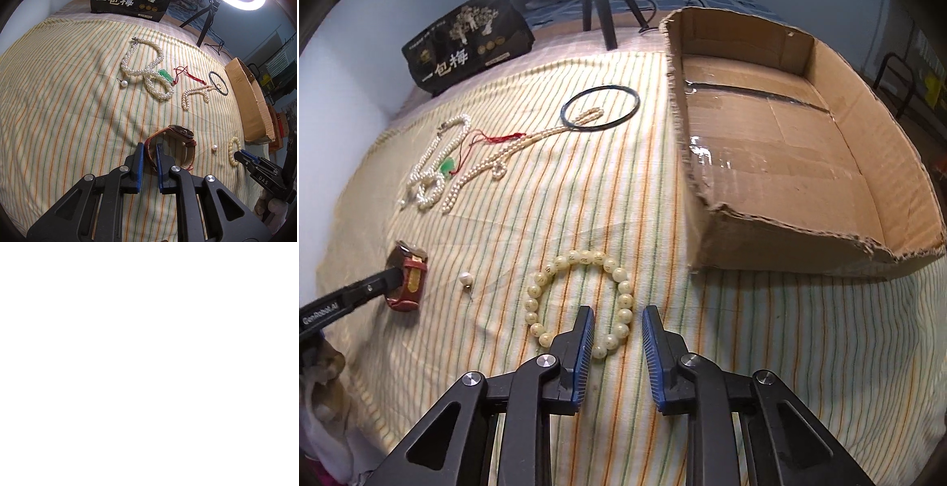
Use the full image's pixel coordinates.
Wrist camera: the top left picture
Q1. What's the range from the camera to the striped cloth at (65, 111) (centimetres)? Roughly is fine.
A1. Approximately 10 centimetres.

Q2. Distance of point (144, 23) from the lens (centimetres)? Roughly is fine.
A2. Roughly 24 centimetres from the viewpoint.

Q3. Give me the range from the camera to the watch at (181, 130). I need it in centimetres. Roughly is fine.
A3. About 12 centimetres.

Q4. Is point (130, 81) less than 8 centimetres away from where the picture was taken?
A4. no

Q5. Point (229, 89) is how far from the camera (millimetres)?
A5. It's 250 millimetres away.

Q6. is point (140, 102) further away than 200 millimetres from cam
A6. no

